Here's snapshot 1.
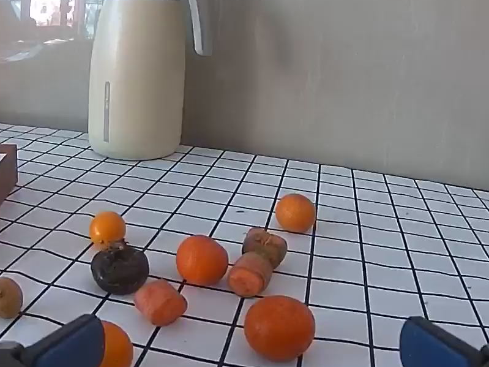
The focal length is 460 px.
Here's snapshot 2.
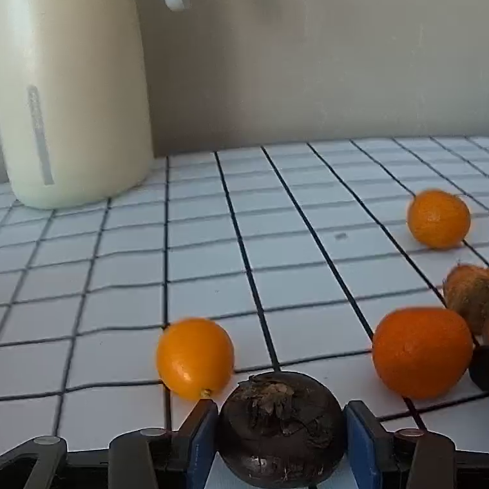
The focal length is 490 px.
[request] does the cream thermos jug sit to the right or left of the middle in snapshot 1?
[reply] left
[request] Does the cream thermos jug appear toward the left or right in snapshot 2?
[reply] left
